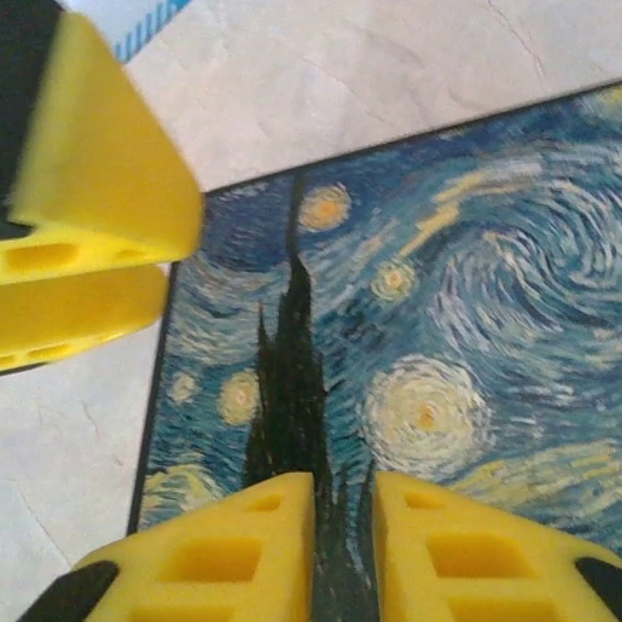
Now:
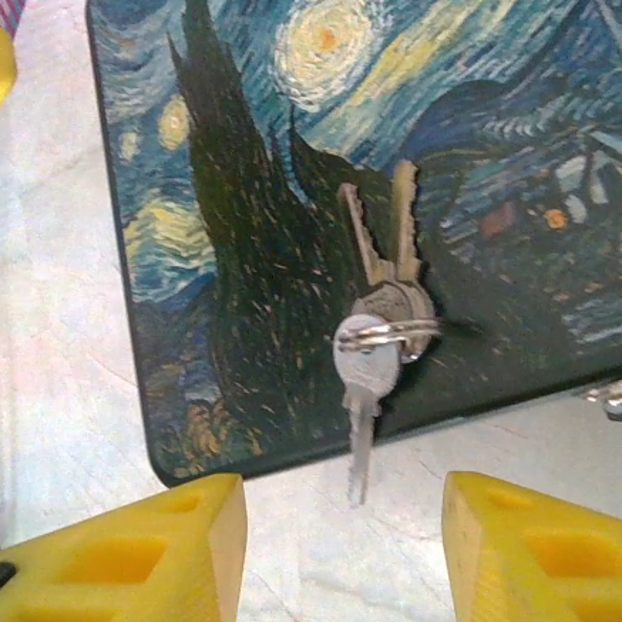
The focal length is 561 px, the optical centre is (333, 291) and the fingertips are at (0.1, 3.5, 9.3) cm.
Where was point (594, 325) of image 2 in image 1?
out of view
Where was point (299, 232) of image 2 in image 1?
[345, 600]
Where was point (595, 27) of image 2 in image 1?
out of view
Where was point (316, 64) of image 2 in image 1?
[408, 435]
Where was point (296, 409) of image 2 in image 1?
out of view
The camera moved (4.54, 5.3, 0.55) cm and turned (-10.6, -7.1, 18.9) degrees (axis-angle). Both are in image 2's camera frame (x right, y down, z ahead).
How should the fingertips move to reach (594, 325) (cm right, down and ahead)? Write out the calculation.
Match in image 1: out of view, so can't triangulate
Depth ≈ 9.0 cm
Right of the camera = (x - centre x) × depth / focal length = (594 - 333) × 9.0 / 561 = 4.2 cm
Down from the camera = (y - centre y) × depth / focal length = (325 - 291) × 9.0 / 561 = 0.5 cm
From the fingertips = (right, down, depth) - fingertips = (4.2, 0.5, 9.0) - (0.1, 3.5, 9.3) = (4.1, -3.0, -0.3) cm
Would closing now pinch that exact spot? no
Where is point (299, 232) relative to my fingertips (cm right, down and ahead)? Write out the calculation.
Match in image 1: (345, 600)
Lens distortion: small
Without the rotation = (345, 600) rotated by (10.6, 7.1, -18.9) degrees = (488, 452)
Parallax in y = 452 - 232 = 220 px
Pixels from centre = 452 - 291 = 161 px
Depth = (focal length × move down - pixels from centre × move ahead) / parallax = (561 × 5.3 - 161 × 0.55) / 220 = (2973.3 - 88.55) / 220 = 2884.75 / 220 = 13.1 cm
Right of the camera = (x - centre x) × depth / focal length = (299 - 333) × 13.1 / 561 = -0.8 cm
Down from the camera = (y - centre y) × depth / focal length = (232 - 291) × 13.1 / 561 = -1.4 cm
From the fingertips = (right, down, depth) - fingertips = (-0.8, -1.4, 13.1) - (0.1, 3.5, 9.3) = (-0.9, -4.9, 3.8) cm
Would closing now pinch that exact spot? no
